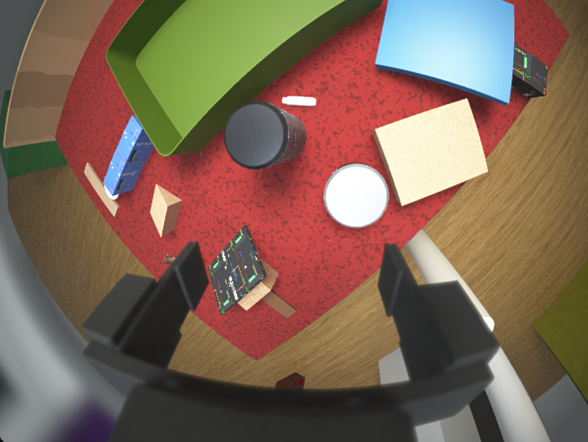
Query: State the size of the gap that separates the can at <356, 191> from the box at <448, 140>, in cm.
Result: 0.9
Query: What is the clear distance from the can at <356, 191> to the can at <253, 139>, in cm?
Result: 5.1
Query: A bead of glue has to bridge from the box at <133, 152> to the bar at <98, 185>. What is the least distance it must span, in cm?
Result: 6.4
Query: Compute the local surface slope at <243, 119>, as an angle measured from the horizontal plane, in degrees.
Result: 0
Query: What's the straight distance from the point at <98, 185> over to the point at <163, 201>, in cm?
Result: 23.8
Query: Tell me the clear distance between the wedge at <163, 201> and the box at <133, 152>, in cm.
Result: 4.5
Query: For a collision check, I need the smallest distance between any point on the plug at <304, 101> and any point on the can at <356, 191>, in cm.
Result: 9.0
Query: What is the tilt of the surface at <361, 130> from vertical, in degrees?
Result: 90
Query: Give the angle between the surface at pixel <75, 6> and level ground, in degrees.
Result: 90
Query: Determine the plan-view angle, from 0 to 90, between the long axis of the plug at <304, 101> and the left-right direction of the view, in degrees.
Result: 4
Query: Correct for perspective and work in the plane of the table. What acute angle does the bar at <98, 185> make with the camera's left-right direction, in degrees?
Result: 41
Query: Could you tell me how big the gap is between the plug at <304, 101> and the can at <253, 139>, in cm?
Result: 1.3
